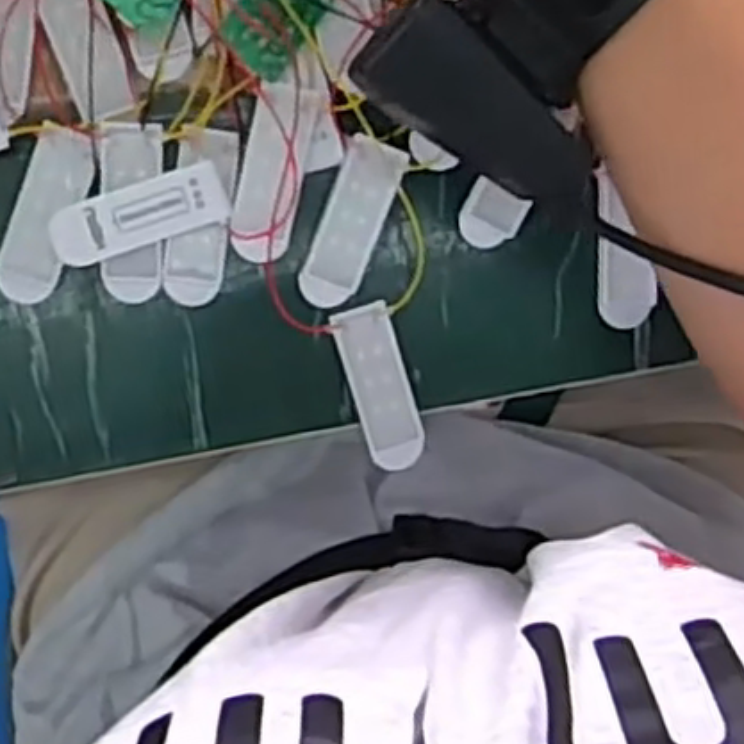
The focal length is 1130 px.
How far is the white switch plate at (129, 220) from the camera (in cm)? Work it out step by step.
Endpoints: (50, 242), (224, 186)
Actual size ≈ 6.0 cm
Size in the image = √((224 − 50)² + (242 − 186)²) = 183 px
Depth = focal length × actual size ÷ size in the image = 1130 × 6.0 ÷ 183 = 37.0 cm
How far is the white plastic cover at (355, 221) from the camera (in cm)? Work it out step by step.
Endpoints: (383, 143), (315, 307)
Actual size ≈ 6.0 cm
Size in the image = √((383 − 315)² + (307 − 143)²) = 178 px
Depth = focal length × actual size ÷ size in the image = 1130 × 6.0 ÷ 178 = 38.1 cm
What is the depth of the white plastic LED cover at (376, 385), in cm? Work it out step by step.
Endpoints: (355, 308), (405, 469)
Actual size ≈ 5.9 cm
Size in the image = √((405 − 355)² + (469 − 308)²) = 169 px
Depth = focal length × actual size ÷ size in the image = 1130 × 5.9 ÷ 169 = 39.4 cm
